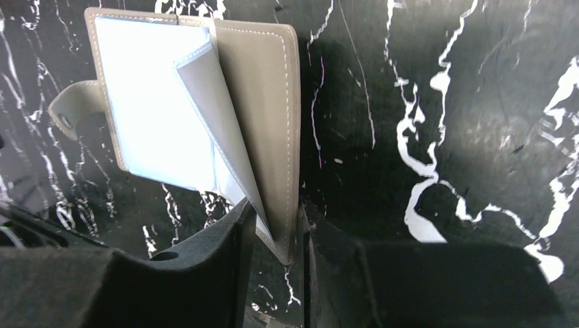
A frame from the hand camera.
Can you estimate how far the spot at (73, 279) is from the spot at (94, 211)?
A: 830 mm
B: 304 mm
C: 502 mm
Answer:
B
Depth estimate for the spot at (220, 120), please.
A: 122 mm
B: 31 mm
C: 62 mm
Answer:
A
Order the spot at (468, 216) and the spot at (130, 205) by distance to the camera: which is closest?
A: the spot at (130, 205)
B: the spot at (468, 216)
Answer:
B
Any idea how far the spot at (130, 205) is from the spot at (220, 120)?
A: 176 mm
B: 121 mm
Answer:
A
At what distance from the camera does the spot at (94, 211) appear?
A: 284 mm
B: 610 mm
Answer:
A
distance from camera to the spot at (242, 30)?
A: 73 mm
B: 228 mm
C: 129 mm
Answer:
C
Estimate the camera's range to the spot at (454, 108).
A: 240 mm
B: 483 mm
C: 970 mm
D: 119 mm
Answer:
D
